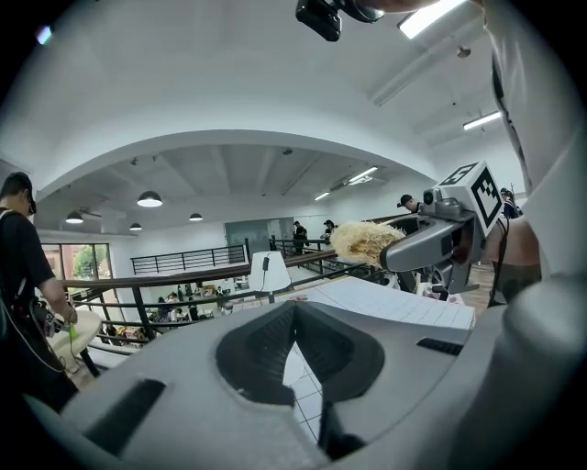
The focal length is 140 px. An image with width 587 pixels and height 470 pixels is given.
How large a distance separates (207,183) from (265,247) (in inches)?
155.55

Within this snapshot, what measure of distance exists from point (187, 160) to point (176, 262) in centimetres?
476.0

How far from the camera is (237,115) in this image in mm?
990

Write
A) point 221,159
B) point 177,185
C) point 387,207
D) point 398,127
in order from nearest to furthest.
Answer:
point 398,127
point 221,159
point 177,185
point 387,207

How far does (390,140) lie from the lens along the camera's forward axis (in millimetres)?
1813

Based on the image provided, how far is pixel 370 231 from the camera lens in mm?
126

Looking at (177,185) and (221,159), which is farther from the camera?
(177,185)

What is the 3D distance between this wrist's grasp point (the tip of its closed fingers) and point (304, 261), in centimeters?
111.8

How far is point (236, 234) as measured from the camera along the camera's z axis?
20.788 ft

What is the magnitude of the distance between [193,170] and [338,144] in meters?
4.31

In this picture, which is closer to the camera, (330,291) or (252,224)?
(330,291)

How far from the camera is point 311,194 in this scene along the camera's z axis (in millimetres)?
7352

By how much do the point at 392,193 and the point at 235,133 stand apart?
587.9 centimetres

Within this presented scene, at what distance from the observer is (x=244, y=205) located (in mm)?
6289

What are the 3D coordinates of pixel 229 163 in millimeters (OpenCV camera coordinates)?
(-2000, -2150, 3797)

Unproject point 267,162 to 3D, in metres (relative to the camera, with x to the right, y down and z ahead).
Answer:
(-0.877, -2.277, 4.155)

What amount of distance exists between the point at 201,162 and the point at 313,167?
11.860ft

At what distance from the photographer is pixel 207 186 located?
15.967ft

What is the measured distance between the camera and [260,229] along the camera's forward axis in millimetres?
6764

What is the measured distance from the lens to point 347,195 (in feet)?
21.58

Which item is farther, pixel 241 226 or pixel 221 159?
pixel 241 226

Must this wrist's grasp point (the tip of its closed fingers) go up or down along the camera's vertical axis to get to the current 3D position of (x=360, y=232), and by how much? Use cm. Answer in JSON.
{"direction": "up", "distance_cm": 5.4}

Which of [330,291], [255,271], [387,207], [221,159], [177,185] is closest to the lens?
[255,271]

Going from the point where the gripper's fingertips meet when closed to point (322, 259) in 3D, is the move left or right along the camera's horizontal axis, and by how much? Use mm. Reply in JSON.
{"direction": "right", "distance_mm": 258}

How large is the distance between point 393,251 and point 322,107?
1.97m

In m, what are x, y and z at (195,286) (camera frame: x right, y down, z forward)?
(-4.879, 2.650, 5.768)

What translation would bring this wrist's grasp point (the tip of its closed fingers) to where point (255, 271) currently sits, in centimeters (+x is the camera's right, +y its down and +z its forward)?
(-20.0, 13.3, 54.5)
